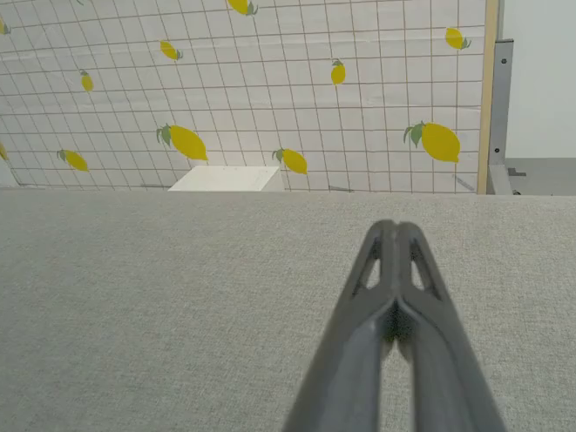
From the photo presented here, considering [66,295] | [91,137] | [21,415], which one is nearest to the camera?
[21,415]

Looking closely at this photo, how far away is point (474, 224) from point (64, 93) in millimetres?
1075

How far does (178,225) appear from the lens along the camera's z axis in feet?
1.436

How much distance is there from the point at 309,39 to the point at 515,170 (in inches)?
24.76

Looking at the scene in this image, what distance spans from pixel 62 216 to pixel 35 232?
3.4 centimetres

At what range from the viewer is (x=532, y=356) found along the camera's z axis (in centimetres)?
22.7

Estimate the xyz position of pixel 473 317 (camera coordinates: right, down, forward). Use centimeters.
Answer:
(11.7, 6.6, 26.0)

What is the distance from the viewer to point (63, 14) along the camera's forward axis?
99.9 centimetres

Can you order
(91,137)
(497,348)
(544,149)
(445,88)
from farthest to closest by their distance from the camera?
1. (91,137)
2. (544,149)
3. (445,88)
4. (497,348)

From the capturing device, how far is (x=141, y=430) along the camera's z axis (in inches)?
9.88

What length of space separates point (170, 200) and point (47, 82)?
0.814 meters

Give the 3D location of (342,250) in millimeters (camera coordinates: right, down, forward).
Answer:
(45, 28, 347)

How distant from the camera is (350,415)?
0.064 metres

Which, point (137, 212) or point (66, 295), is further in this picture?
point (137, 212)

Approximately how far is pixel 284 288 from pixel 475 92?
0.658m

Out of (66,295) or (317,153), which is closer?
(66,295)

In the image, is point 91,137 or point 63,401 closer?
point 63,401

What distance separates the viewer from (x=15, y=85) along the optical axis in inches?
45.88

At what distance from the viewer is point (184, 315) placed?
31.8 cm

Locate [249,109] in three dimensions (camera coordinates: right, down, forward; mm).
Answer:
(-80, -235, 977)

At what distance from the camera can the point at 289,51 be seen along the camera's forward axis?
0.871 meters

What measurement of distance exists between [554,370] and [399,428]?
92 mm

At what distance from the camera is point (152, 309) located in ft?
1.090
